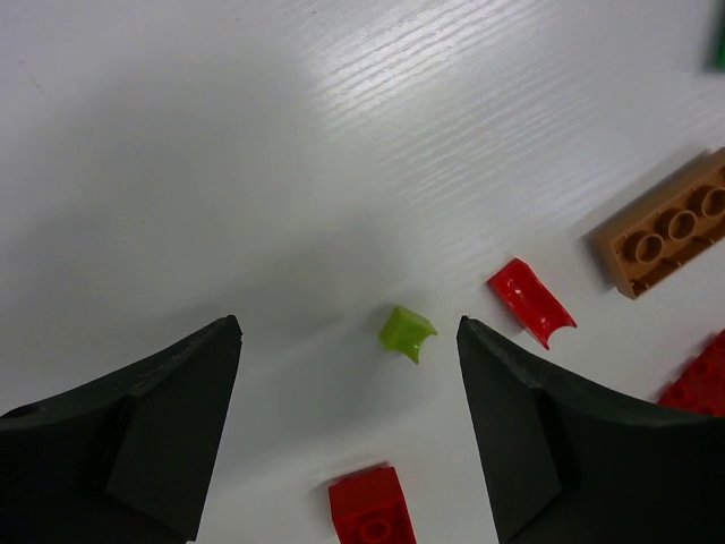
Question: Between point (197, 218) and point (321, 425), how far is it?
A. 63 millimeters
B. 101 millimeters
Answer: B. 101 millimeters

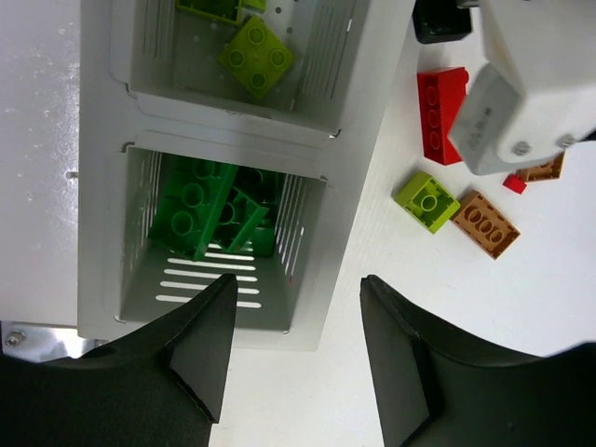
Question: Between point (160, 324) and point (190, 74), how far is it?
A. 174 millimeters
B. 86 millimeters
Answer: A. 174 millimeters

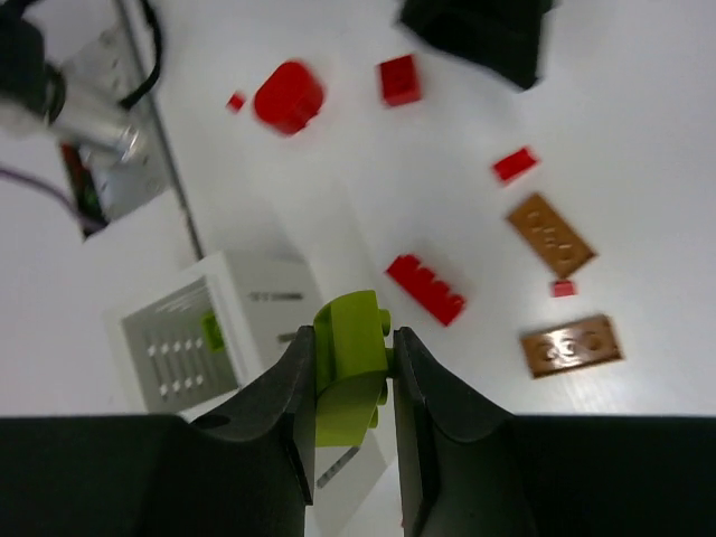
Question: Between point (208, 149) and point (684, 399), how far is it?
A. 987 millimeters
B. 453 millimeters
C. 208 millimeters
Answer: B. 453 millimeters

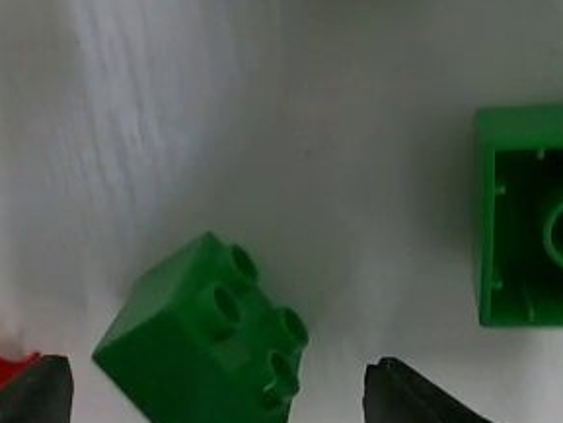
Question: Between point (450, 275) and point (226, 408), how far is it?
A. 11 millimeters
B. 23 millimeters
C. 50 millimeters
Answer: C. 50 millimeters

